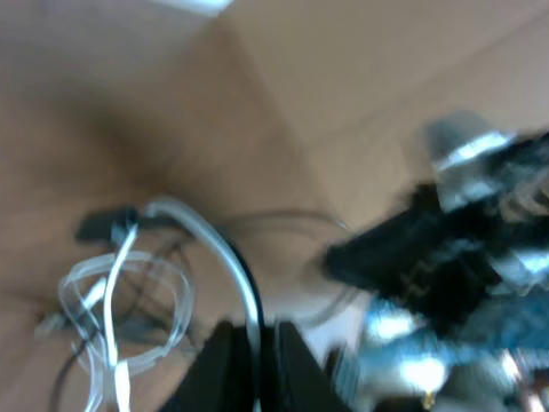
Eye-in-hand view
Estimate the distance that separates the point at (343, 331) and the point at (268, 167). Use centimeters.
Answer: 35.6 centimeters or so.
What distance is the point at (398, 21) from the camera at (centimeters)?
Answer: I'd say 79.0 centimeters.
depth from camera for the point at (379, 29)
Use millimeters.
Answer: The depth is 807 millimeters.
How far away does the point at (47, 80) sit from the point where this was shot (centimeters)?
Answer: Approximately 40.1 centimeters.
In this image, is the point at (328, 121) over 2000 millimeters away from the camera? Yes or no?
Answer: no
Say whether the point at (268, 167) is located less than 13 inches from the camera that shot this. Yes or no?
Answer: no
